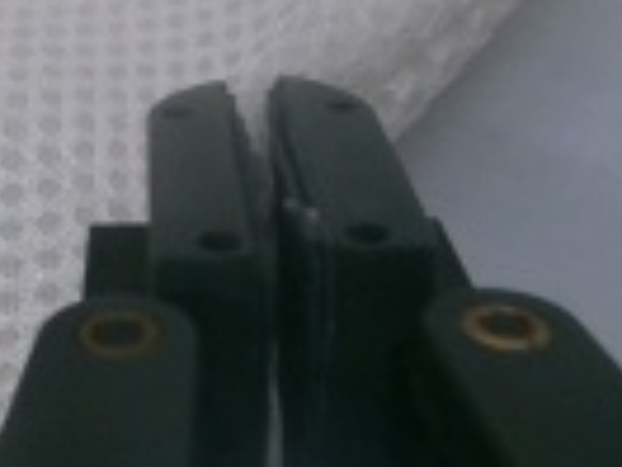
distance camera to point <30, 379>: 2.6 inches
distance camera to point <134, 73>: 5.0 inches
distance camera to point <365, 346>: 3.1 inches
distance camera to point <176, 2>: 5.4 inches
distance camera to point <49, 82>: 4.8 inches
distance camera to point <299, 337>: 3.3 inches
